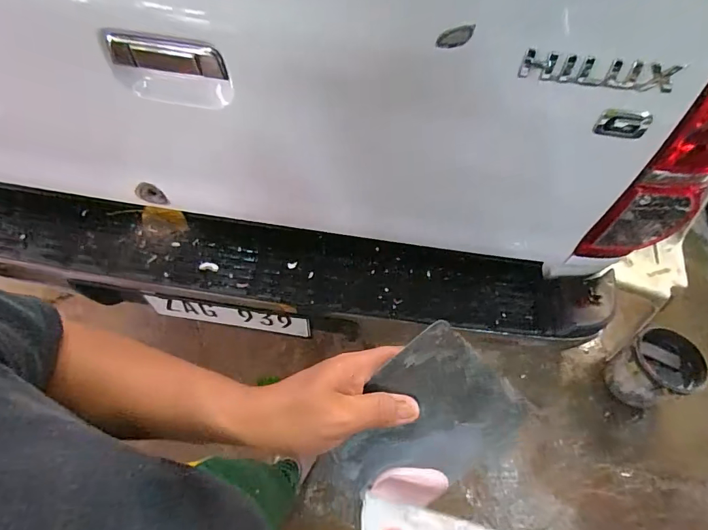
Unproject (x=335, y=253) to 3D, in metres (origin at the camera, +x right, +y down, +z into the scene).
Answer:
(-0.039, -0.024, 0.868)

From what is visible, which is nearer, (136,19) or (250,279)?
(136,19)

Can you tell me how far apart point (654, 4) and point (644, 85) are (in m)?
0.094

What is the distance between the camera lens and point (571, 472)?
1321mm

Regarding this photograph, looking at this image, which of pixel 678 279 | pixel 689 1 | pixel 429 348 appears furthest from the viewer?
pixel 678 279

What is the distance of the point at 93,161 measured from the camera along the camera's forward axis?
820 millimetres

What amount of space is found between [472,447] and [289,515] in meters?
1.194

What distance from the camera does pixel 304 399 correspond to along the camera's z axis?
285mm

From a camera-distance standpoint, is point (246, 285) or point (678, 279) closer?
point (246, 285)

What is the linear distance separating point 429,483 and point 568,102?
0.486 meters

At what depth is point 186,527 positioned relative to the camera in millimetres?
308

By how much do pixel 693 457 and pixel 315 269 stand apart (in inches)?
60.63

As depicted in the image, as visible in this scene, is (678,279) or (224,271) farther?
(678,279)

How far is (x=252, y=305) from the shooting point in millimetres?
831

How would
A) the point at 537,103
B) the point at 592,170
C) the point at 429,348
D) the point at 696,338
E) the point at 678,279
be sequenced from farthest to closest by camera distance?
1. the point at 696,338
2. the point at 678,279
3. the point at 592,170
4. the point at 537,103
5. the point at 429,348

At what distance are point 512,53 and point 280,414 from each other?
0.469 metres

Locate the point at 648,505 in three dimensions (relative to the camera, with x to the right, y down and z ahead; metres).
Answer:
(0.953, 0.780, 1.321)

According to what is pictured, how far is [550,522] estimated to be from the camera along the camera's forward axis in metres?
1.250

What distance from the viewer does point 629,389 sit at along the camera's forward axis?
55.20 inches

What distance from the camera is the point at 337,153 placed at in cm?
70.7

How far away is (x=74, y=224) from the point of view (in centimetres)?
89.9

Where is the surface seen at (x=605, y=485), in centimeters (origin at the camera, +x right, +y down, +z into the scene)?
(82.1, 71.9, 133.3)

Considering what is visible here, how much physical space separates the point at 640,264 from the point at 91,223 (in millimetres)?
1555
